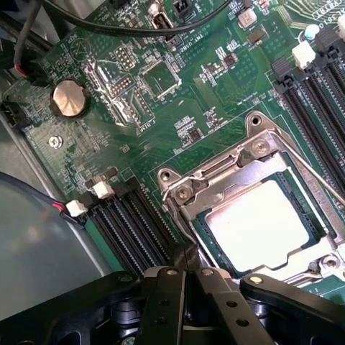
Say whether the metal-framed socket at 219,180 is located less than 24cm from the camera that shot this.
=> yes
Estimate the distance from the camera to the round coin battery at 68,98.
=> around 15.8cm
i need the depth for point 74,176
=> around 17.1cm
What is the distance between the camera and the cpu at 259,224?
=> around 14.8cm
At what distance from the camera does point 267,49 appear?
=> around 14.0cm
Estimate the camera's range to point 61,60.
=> around 16.0cm
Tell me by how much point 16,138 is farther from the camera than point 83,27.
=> around 4.2cm
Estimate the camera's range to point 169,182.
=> around 16.0cm
